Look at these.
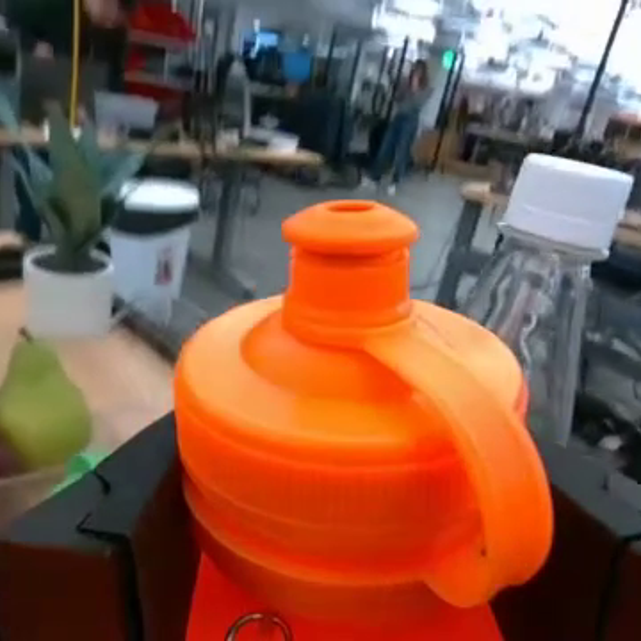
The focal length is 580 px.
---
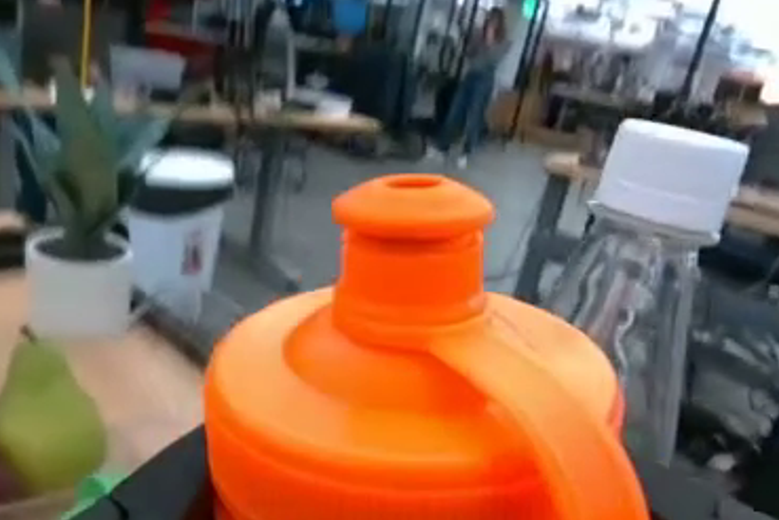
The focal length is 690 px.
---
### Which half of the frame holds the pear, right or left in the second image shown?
left

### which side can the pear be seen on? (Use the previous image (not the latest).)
left

